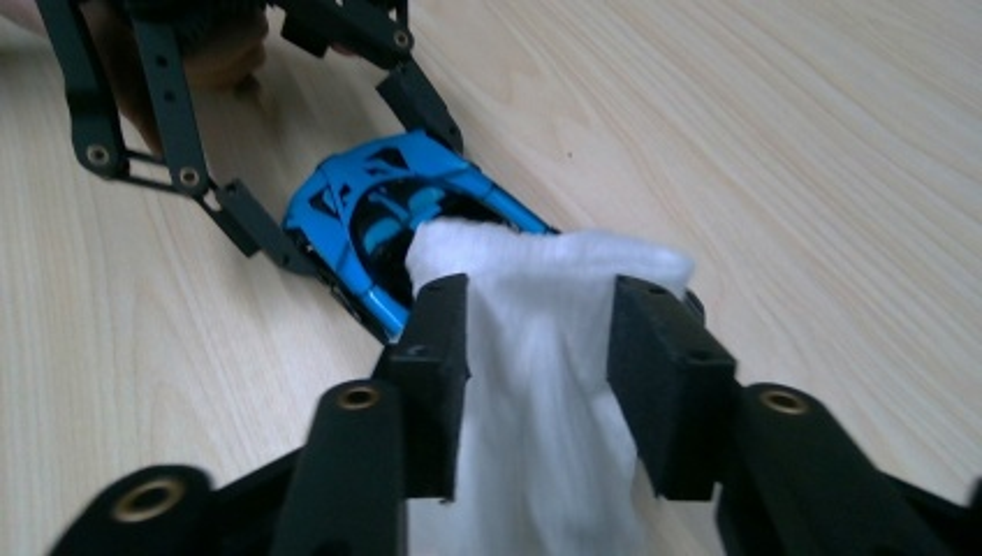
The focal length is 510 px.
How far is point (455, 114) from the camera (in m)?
0.224
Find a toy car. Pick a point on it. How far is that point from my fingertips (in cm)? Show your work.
Where the fingertips would meet: at (530, 307), depth ≈ 11.2 cm
Toy car: at (394, 184), depth ≈ 17.6 cm
Forward = object depth - fingertip depth = 17.6 - 11.2 = 6.4 cm
Right of the fingertips ≈ -4.2 cm
Down from the fingertips ≈ -3.9 cm
Distance = √(forward² + right² + down²) = √(6.4² + (-4.2)² + (-3.9)²) = 8.6 cm
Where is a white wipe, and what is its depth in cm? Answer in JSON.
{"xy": [547, 462], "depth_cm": 11.7}
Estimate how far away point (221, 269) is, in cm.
18.7
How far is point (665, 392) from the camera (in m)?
0.074
